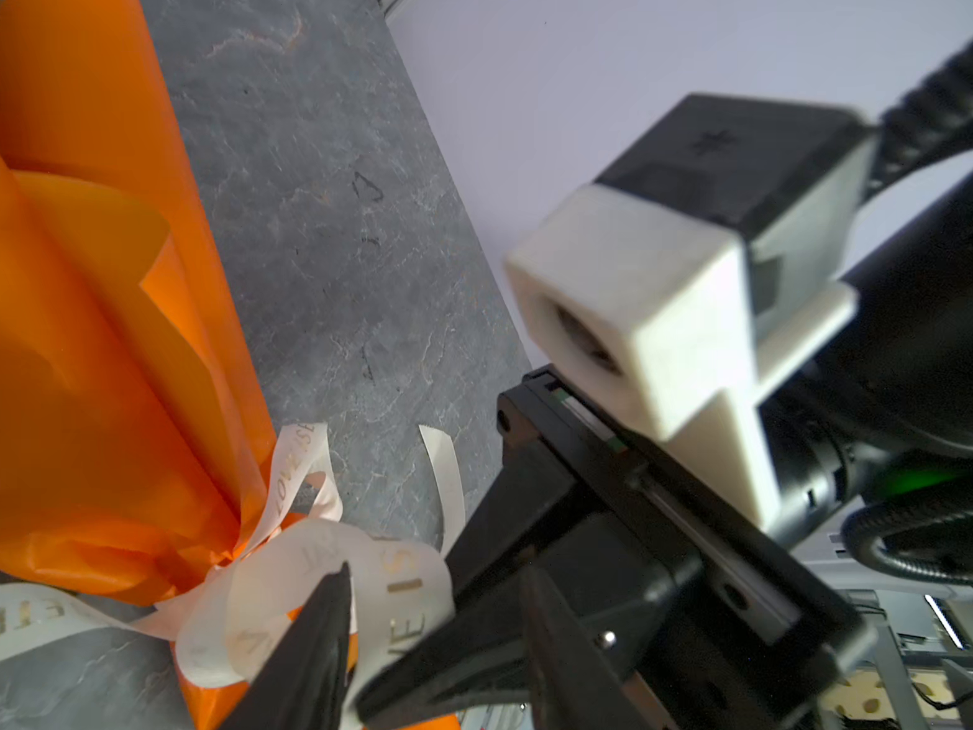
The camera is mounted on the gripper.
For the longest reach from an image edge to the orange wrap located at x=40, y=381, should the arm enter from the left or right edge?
Right

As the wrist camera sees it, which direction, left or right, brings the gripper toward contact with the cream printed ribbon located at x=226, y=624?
Left

